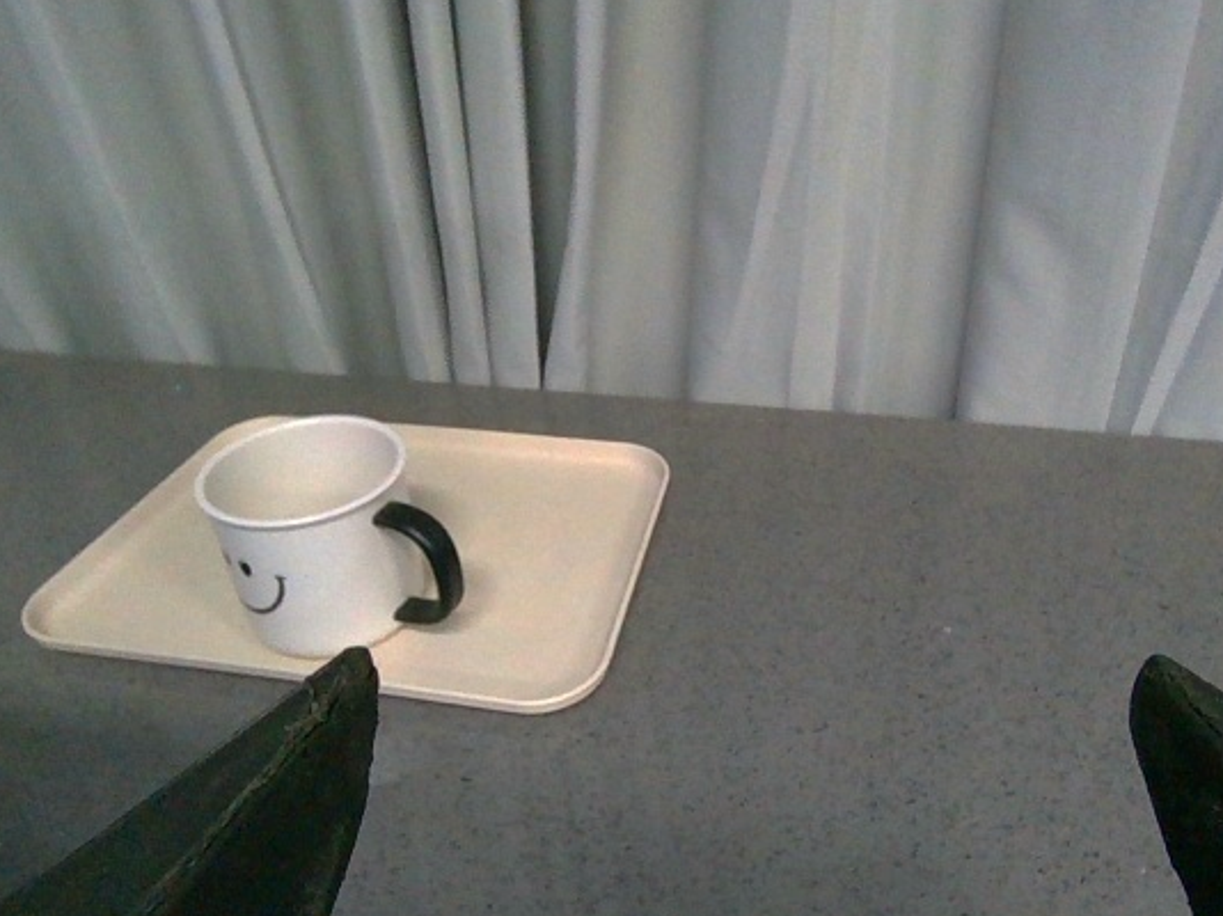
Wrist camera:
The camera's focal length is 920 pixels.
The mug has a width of 8.9 cm.
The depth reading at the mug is 39.7 cm.
